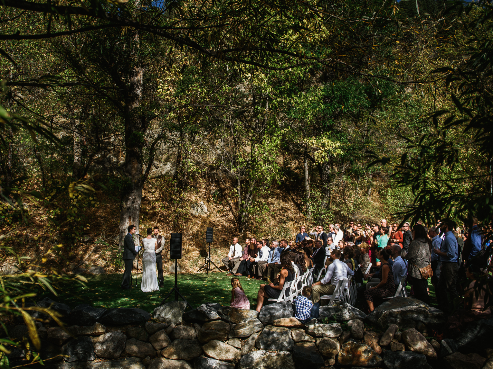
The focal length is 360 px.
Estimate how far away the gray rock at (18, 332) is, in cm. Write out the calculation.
Endpoints: (9, 332), (27, 332)
Real span ≈ 30.5 cm
Apparent span = 27 − 9 = 18 px
Depth = focal length × real span ÷ apparent span = 360 × 30.5 ÷ 18 = 610.0 cm
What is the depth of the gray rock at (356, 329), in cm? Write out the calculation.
Endpoints: (356, 319), (356, 339)
Real span ≈ 32.0 cm
Apparent span = 339 − 319 = 20 px
Depth = focal length × real span ÷ apparent span = 360 × 32.0 ÷ 20 = 576.0 cm
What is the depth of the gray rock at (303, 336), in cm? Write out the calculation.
Endpoints: (292, 338), (313, 338)
Real span ≈ 35.6 cm
Apparent span = 313 − 292 = 21 px
Depth = focal length × real span ÷ apparent span = 360 × 35.6 ÷ 21 = 610.3 cm
